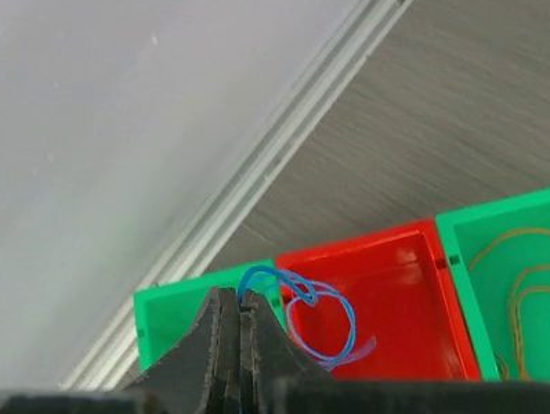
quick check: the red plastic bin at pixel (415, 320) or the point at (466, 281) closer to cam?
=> The point at (466, 281).
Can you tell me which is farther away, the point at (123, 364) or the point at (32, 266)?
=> The point at (123, 364).
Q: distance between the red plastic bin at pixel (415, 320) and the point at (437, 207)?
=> 102 millimeters.
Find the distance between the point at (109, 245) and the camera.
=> 498 millimeters.
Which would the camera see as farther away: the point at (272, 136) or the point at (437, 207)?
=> The point at (272, 136).
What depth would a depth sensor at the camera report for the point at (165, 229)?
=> 555 millimeters.
